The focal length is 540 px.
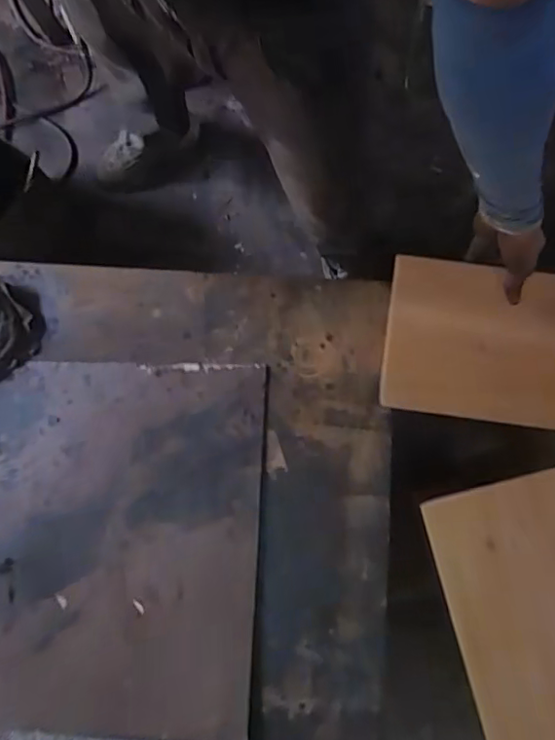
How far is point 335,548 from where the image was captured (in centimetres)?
78.4

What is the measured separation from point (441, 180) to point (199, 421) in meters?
0.892

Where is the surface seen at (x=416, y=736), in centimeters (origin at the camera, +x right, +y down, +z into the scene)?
(28.6, 72.7, 116.1)

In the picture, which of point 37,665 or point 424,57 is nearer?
point 37,665

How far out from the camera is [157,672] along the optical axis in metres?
0.804

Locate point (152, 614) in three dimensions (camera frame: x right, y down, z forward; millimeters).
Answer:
(-164, 323, 789)

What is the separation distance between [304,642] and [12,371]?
0.576m

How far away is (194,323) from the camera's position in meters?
0.843

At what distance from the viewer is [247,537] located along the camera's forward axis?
78.9 cm

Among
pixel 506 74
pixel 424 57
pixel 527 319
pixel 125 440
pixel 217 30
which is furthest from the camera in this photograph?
pixel 424 57

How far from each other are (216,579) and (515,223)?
0.599 m

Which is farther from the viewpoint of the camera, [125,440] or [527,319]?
[125,440]

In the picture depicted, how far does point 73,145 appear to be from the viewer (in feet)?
4.469

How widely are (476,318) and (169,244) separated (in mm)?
795

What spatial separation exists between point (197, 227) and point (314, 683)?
968 mm

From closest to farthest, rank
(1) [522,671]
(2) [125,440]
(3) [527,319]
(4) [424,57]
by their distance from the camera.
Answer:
1. (1) [522,671]
2. (3) [527,319]
3. (2) [125,440]
4. (4) [424,57]

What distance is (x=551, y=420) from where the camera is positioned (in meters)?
0.722

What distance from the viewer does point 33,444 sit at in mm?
841

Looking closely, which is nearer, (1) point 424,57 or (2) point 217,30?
(2) point 217,30

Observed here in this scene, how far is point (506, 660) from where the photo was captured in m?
0.659

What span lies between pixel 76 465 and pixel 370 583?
451mm

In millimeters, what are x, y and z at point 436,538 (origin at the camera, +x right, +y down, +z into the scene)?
(197, 200, 672)

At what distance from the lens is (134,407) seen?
829 millimetres
